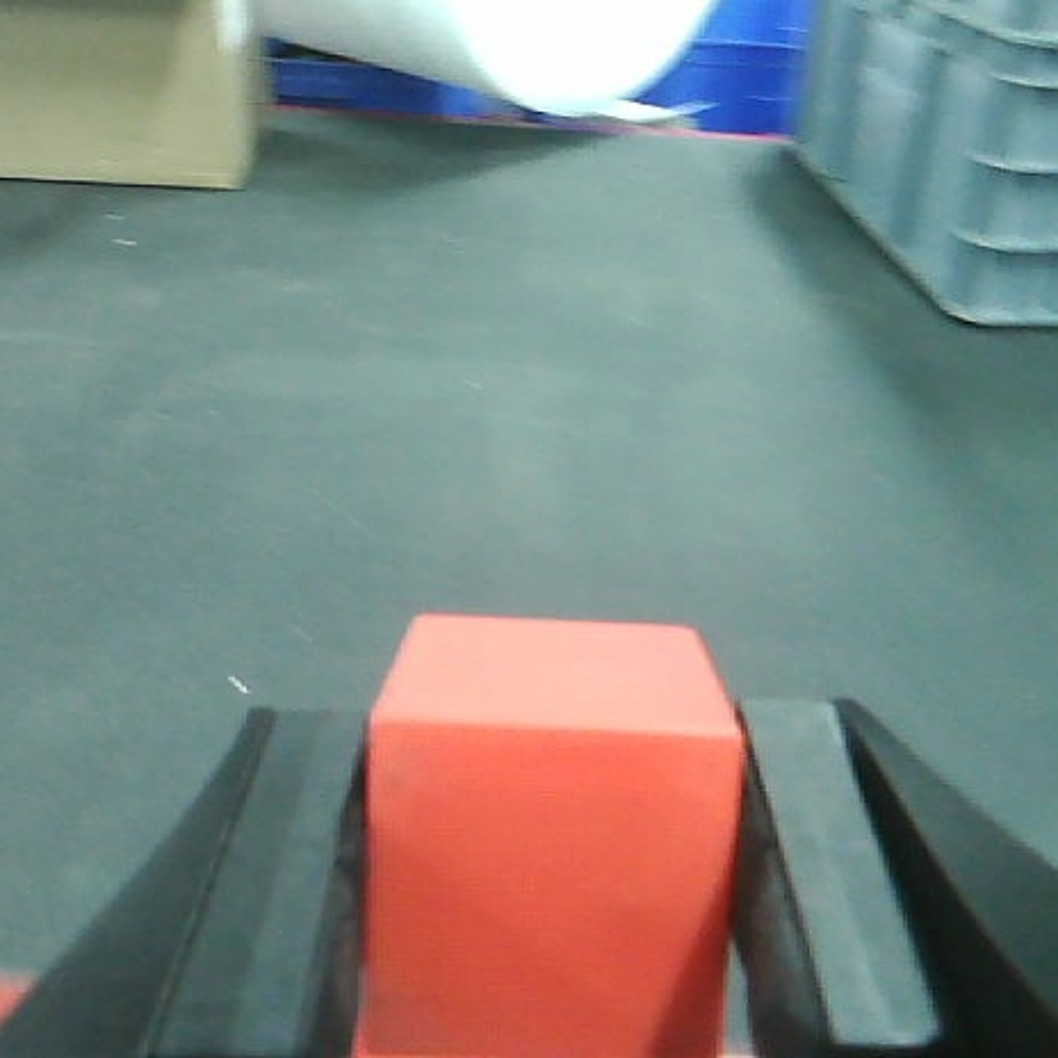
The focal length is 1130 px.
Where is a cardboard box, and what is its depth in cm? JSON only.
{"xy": [26, 90], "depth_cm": 109.4}
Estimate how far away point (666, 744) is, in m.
0.093
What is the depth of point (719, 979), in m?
0.100
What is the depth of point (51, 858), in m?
0.436
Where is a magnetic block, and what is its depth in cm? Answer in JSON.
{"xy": [550, 856], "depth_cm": 9.4}
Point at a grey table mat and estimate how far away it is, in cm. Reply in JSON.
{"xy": [495, 420], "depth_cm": 76.5}
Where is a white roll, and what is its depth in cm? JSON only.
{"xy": [495, 19], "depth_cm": 115.6}
